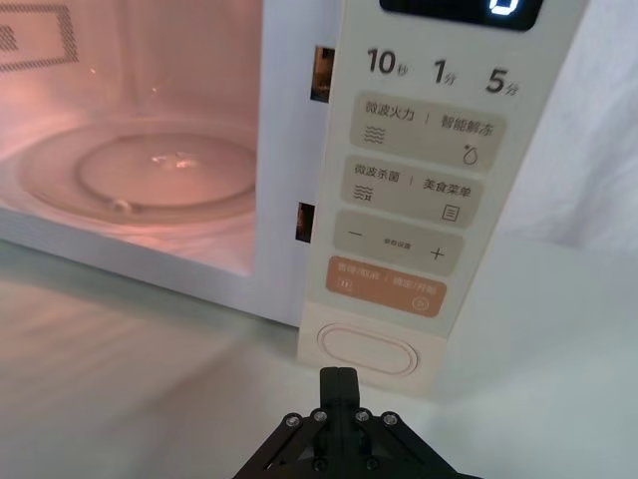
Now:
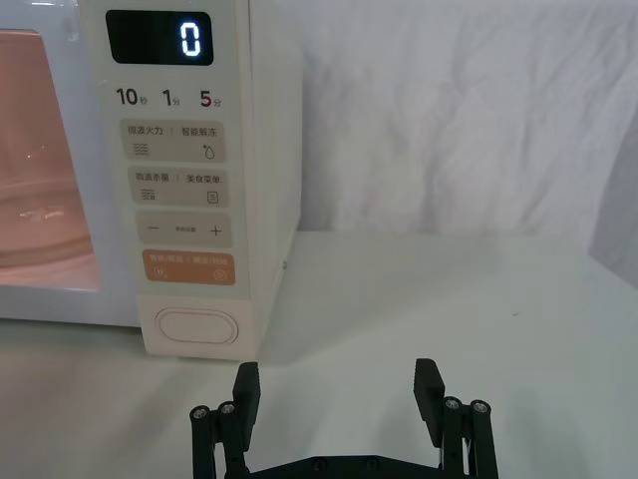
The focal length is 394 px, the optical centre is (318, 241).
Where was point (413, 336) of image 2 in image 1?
[597, 397]
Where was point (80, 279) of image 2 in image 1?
[225, 256]
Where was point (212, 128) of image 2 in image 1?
[489, 124]
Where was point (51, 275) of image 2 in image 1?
[192, 244]
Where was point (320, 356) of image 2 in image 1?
[487, 401]
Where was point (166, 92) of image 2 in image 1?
[441, 63]
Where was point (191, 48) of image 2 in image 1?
[504, 2]
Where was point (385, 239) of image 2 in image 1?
[535, 250]
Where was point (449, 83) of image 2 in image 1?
out of view
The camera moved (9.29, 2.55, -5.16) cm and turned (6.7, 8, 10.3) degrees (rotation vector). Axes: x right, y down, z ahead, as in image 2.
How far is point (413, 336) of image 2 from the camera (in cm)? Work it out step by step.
Same point in image 1: (597, 397)
Lens distortion: small
Corrected for the turn = (597, 397) rotated by (-6.7, -8, -10.3) degrees = (557, 389)
Parallax in x = 557 − 413 = 144 px
Pixels from centre = 557 − 318 = 239 px
Depth = (focal length × move right − pixels from centre × move ahead) ÷ parallax = (394 × 9.29 − 239 × (-5.16)) ÷ 144 = (3660.26 − (-1233.24)) ÷ 144 = 4893.5 ÷ 144 = 34.0 cm
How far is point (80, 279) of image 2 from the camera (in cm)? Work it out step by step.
Same point in image 1: (225, 256)
Lens distortion: small
Corrected for the turn = (225, 256) rotated by (-6.7, -8, -10.3) degrees = (172, 327)
Parallax in x = 172 − 80 = 92 px
Pixels from centre = 172 − 318 = -146 px
Depth = (focal length × move right − pixels from centre × move ahead) ÷ parallax = (394 × 9.29 − (-146) × (-5.16)) ÷ 92 = (3660.26 − 753.36) ÷ 92 = 2906.9 ÷ 92 = 31.6 cm
